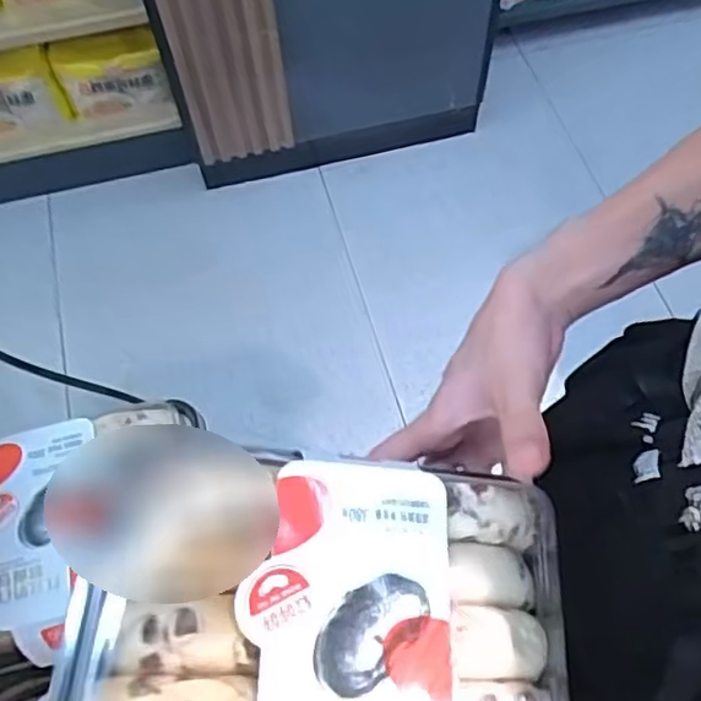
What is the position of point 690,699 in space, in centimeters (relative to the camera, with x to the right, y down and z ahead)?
(15.6, 15.9, 33.2)

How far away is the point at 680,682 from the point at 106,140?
142.9 cm

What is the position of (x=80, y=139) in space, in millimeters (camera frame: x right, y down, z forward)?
(-532, -419, 1455)

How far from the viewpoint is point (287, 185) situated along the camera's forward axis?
5.101 feet

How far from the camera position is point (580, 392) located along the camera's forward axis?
17.04 inches

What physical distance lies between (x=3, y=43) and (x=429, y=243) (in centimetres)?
85.8

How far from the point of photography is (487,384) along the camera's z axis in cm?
34.7

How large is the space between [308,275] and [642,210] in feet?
3.70

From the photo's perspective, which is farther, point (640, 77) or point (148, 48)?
point (640, 77)

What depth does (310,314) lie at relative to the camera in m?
1.42

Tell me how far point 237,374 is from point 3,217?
59.2cm

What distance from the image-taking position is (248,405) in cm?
127.1

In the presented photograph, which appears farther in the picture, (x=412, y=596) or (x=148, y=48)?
(x=148, y=48)

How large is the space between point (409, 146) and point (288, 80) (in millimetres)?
384

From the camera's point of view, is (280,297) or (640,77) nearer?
(280,297)

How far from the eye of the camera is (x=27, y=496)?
50.1 centimetres

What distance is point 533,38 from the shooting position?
5.428ft

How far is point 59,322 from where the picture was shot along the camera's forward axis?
4.858 feet

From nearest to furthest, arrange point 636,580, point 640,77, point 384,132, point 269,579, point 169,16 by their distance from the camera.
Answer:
1. point 269,579
2. point 636,580
3. point 169,16
4. point 384,132
5. point 640,77

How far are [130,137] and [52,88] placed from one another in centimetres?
18.1

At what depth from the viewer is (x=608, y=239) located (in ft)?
1.22

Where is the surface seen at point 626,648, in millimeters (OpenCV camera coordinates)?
(133, 143, 350)

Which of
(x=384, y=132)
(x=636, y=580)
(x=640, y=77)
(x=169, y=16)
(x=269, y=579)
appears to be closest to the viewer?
(x=269, y=579)
